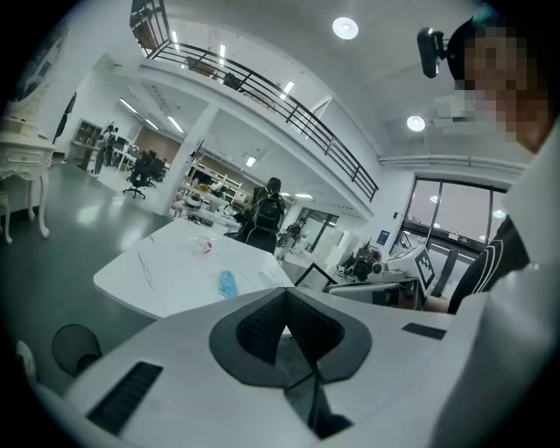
- What's the depth to the spot at pixel (333, 145) in feet?
- 10.5 ft
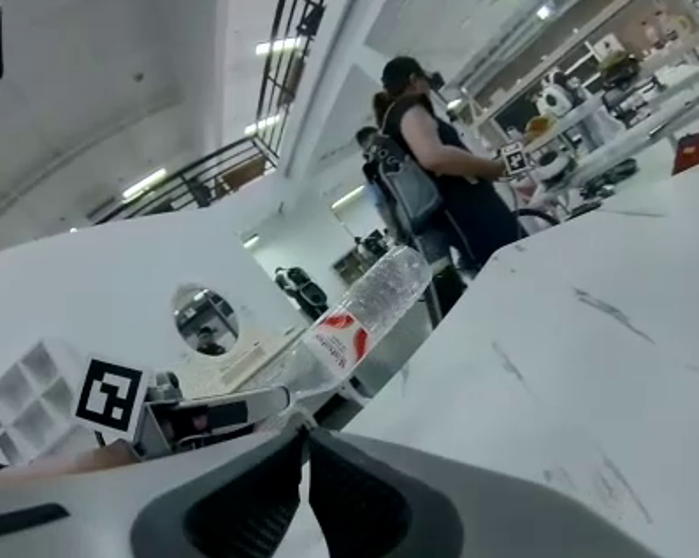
- What's the depth to the spot at pixel (287, 146) in feet?
- 11.8 ft
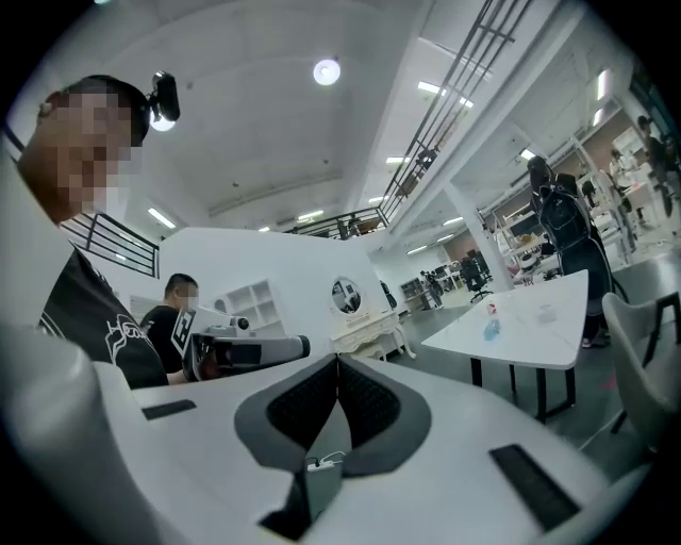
- What's the depth to the spot at pixel (286, 286) in feet?
- 8.1 ft
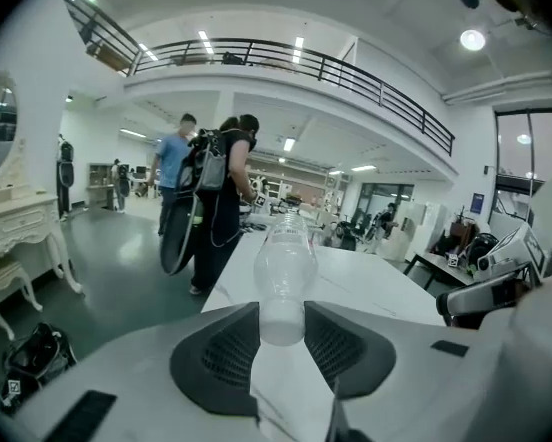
- What's the depth to the spot at pixel (306, 368) in feet?
- 0.5 ft
